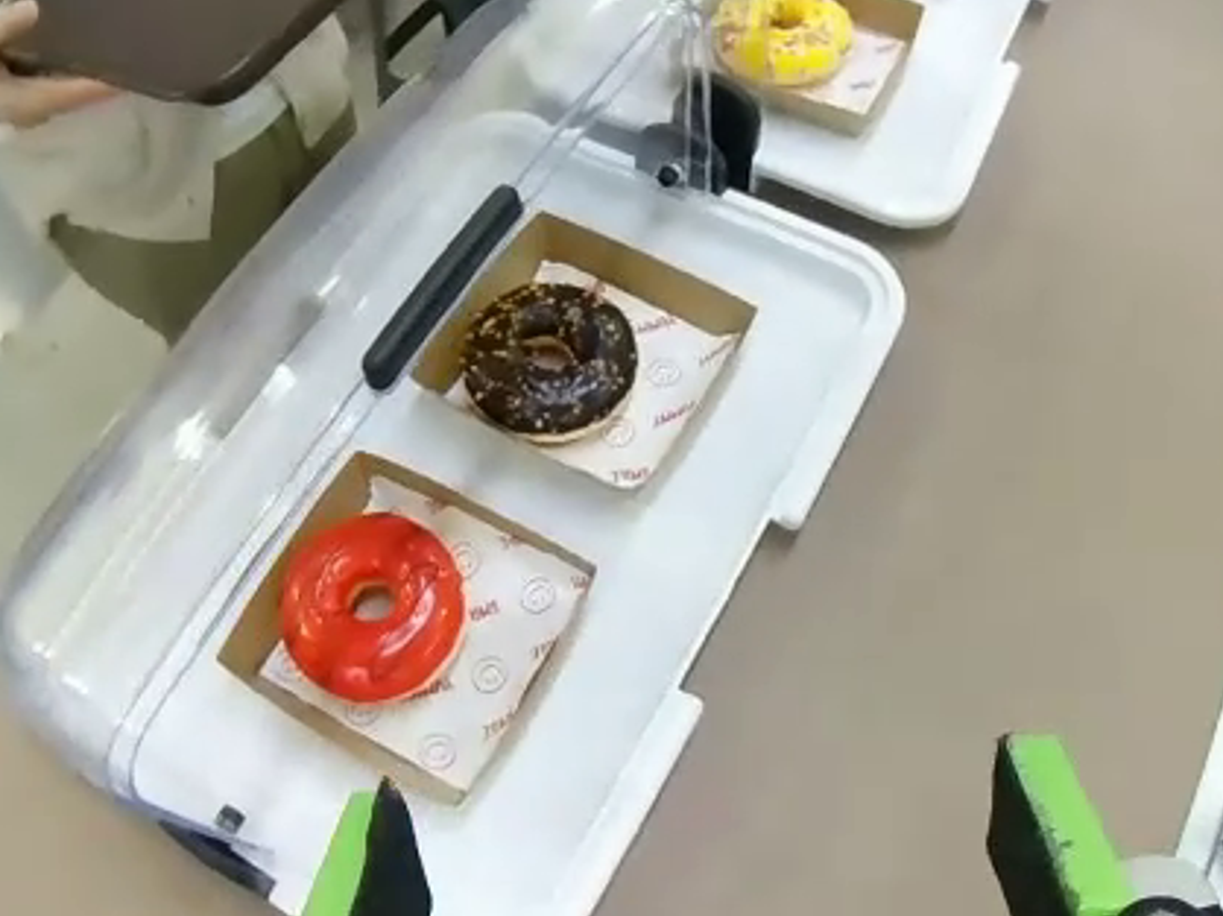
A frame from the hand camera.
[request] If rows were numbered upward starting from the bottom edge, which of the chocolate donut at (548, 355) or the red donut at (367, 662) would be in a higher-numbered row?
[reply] the chocolate donut
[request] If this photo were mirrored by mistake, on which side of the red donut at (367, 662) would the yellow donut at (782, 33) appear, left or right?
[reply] left
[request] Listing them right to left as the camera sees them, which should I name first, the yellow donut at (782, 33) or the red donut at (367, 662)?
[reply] the yellow donut
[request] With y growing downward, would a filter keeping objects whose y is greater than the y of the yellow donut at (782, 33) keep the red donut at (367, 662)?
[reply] yes
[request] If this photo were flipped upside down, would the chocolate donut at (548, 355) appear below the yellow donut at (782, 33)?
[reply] no
